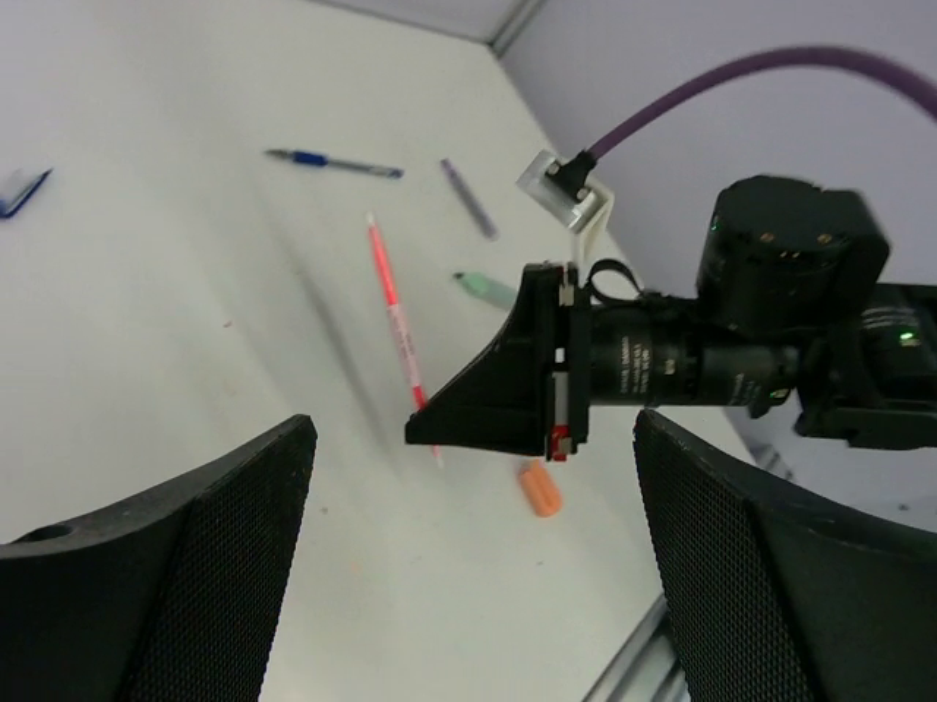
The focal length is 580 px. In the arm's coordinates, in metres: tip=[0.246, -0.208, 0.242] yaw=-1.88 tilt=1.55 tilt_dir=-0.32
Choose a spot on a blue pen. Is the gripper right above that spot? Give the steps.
Blue pen: pixel (300, 157)
Going straight down, the gripper lands at: (217, 610)
Error right in the image ≈ -0.034 m (measured parallel to the ground, though from here the point appears right of the landing spot)
Error up in the image ≈ 0.353 m
Image right, in the arm's axes = (cos(yaw), sin(yaw)) = (cos(-1.88), sin(-1.88)) = (-0.304, -0.953)
Image up, in the arm's axes = (-sin(yaw), cos(yaw)) = (0.953, -0.304)
Move = error right × image right + error up × image up = -0.034 × (-0.304, -0.953) + 0.353 × (0.953, -0.304) = (0.347, -0.075) m
Goal = tip + move = (0.246, -0.208) + (0.347, -0.075) = (0.593, -0.283) m
Length of the move = √(0.347² + (-0.075)²) = 0.355 m
Lined up (within 0.02 m)? 0.355 ≥ 0.02, so no
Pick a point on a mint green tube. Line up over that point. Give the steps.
Mint green tube: pixel (479, 285)
Going straight down, the gripper lands at: (217, 610)
Error right in the image ≈ 0.155 m
Error up in the image ≈ 0.310 m
Image right, in the arm's axes = (cos(yaw), sin(yaw)) = (cos(-1.88), sin(-1.88)) = (-0.304, -0.953)
Image up, in the arm's axes = (-sin(yaw), cos(yaw)) = (0.953, -0.304)
Move = error right × image right + error up × image up = 0.155 × (-0.304, -0.953) + 0.310 × (0.953, -0.304) = (0.248, -0.242) m
Goal = tip + move = (0.246, -0.208) + (0.248, -0.242) = (0.494, -0.450) m
Length of the move = √(0.248² + (-0.242)²) = 0.347 m
Lined up already (within 0.02 m)? 0.347 ≥ 0.02, so no
